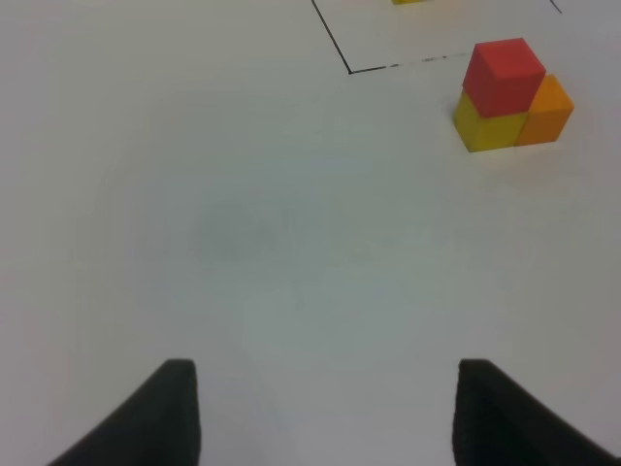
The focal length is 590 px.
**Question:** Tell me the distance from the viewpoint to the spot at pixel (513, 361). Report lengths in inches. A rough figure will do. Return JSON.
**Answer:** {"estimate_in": 14}

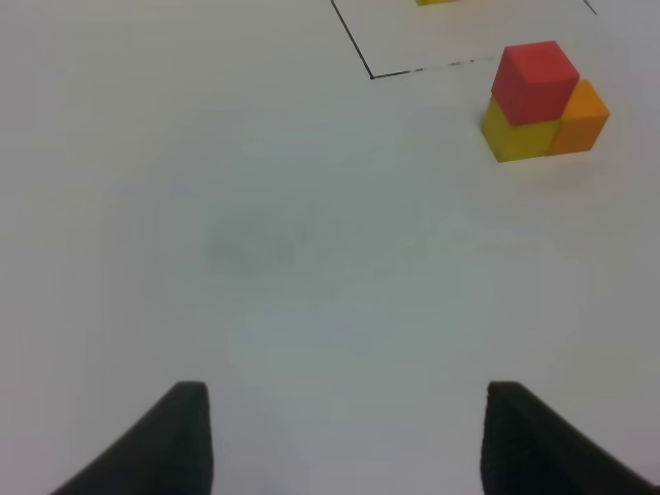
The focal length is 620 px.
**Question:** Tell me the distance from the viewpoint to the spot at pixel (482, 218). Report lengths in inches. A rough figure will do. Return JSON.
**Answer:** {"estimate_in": 17}

